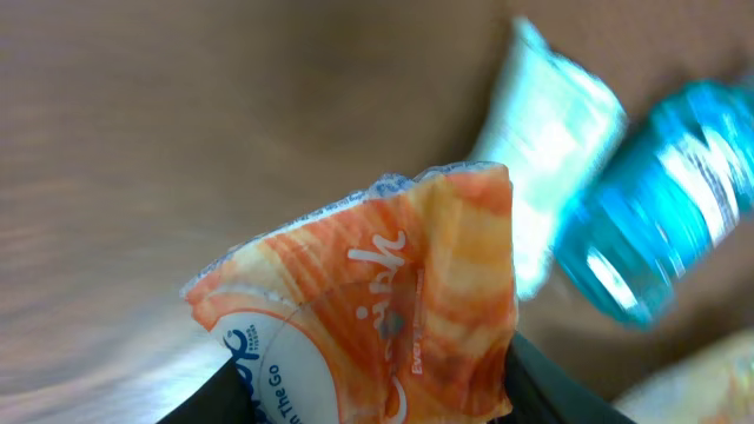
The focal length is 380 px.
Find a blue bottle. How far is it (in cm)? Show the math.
Pixel: (668, 199)
Edge pixels: (623, 152), (723, 236)
Span in pixels = √((723 - 623)² + (236 - 152)²) = 131 px
Actual span ≈ 7.3 cm
Depth = focal length · actual span / span in pixels = 380 · 7.3 / 131 = 21.2 cm
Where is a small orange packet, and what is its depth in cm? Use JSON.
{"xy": [357, 305], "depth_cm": 6.3}
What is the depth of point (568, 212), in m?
0.21
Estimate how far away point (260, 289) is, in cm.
6.1
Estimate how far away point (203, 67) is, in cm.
19.0
